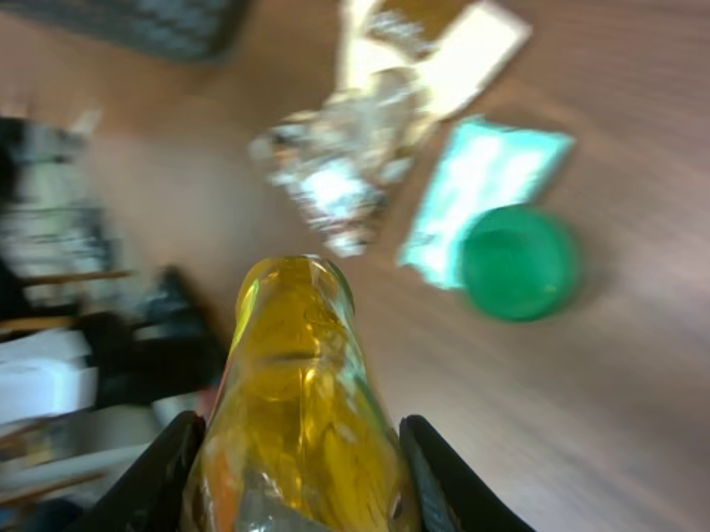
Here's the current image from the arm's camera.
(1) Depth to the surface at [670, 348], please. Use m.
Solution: 0.30 m
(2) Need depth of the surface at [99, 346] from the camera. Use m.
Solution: 0.41 m
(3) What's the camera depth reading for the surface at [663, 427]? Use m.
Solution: 0.30 m
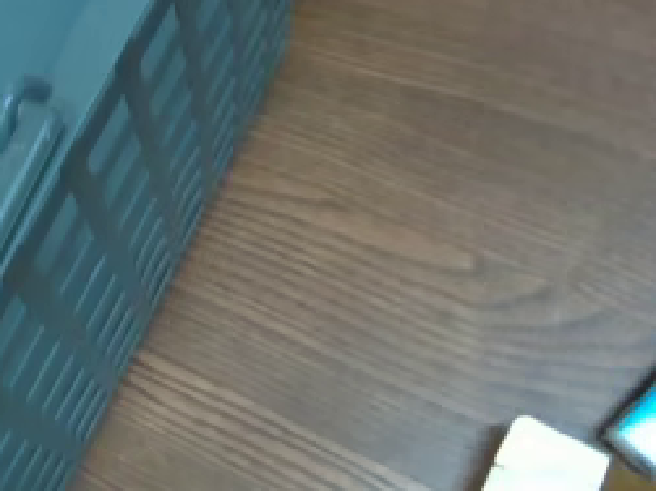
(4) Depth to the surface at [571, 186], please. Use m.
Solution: 0.49 m
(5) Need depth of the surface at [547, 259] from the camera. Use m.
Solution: 0.47 m
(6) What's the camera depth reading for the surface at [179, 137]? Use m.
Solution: 0.33 m
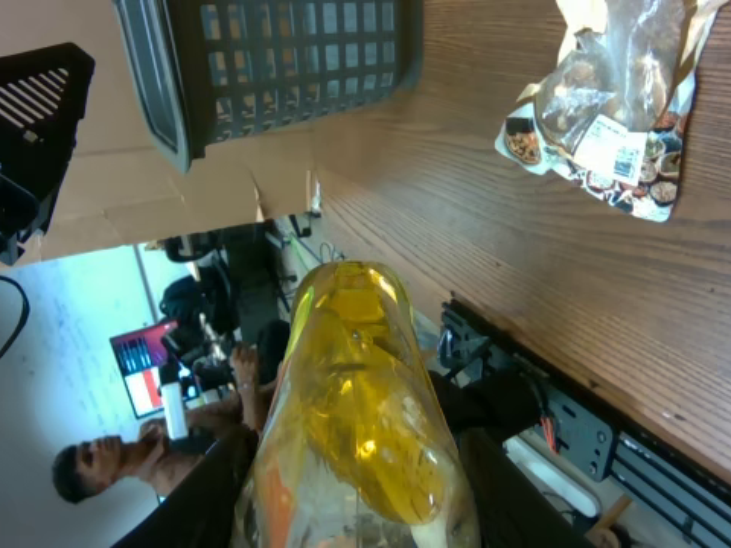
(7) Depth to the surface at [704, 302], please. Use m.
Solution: 0.34 m
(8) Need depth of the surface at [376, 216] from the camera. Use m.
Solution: 0.74 m
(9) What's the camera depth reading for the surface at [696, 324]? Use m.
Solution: 0.35 m
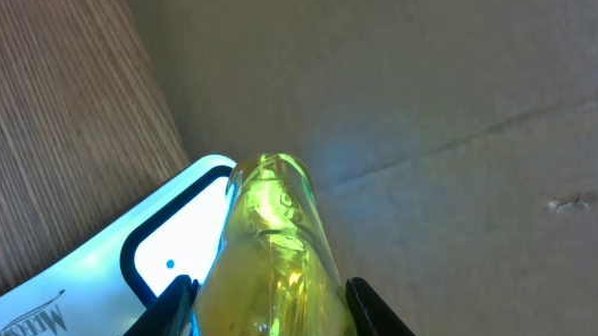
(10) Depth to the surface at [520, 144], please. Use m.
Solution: 0.18 m
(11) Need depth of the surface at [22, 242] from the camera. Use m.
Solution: 0.18 m
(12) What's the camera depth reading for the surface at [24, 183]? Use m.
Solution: 0.19 m
